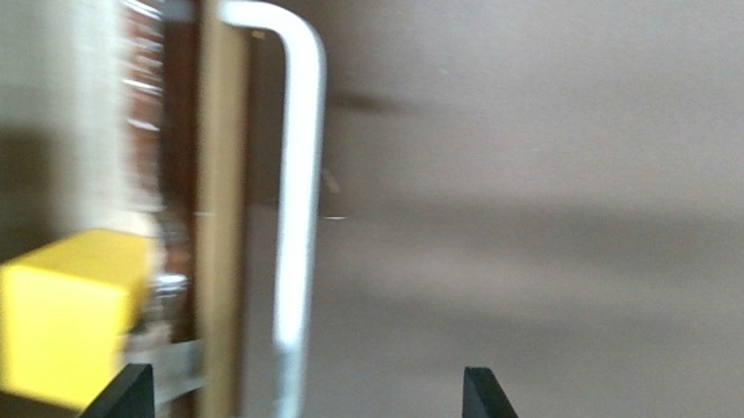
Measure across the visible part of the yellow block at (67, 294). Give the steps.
True span ~ 6.1 cm
Endpoints: (42, 401), (83, 232)
Span in the image = sqrt((83 - 42)**2 + (401 - 232)**2) = 174 px
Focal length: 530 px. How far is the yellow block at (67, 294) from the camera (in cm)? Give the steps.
Distance from the camera = focal length * true span / span in the image = 530 * 6.1 / 174 = 18.6 cm
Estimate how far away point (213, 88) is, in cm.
16.3
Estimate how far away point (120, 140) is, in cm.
20.2
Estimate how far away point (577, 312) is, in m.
0.312
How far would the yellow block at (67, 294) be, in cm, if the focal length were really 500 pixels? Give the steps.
Distance from the camera = focal length * true span / span in the image = 500 * 6.1 / 174 = 17.5 cm
